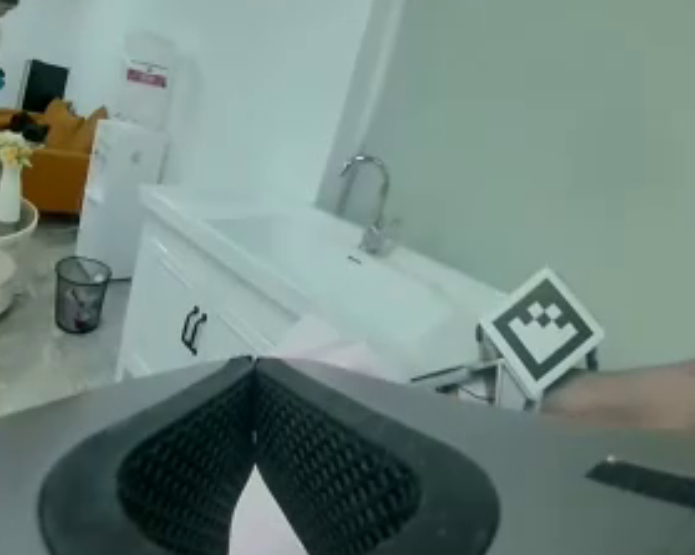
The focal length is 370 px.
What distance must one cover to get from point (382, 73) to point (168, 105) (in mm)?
1185

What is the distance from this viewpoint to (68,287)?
4.324 ft

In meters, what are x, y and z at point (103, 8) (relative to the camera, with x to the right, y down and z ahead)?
(-2.091, -2.333, 2.266)

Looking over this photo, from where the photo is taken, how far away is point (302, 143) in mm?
1287

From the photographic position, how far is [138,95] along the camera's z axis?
1529 mm

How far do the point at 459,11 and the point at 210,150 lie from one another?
1193 millimetres

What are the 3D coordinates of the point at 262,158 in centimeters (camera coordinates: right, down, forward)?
(-32.5, -46.8, 140.2)

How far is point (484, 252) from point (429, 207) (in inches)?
8.89

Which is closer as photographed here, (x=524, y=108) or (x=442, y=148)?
(x=524, y=108)

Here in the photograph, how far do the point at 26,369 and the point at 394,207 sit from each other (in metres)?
1.502

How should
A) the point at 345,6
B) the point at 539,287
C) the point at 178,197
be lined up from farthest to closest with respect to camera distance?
the point at 345,6
the point at 178,197
the point at 539,287

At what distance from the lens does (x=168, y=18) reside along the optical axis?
170.3 cm

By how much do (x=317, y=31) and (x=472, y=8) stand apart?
0.553 m

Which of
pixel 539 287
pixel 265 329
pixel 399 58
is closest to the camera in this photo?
pixel 539 287

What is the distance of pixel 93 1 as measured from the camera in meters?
2.411

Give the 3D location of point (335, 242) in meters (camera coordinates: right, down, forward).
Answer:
(-0.036, -0.104, 1.152)

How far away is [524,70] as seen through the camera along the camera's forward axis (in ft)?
3.378

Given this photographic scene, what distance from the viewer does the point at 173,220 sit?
887mm

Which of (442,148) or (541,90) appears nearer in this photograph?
(541,90)

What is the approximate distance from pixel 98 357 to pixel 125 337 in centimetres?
36.3

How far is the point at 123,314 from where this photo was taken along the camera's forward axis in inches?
65.69

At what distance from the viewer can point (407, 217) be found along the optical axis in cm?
130.7

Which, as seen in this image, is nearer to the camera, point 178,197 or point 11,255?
point 178,197
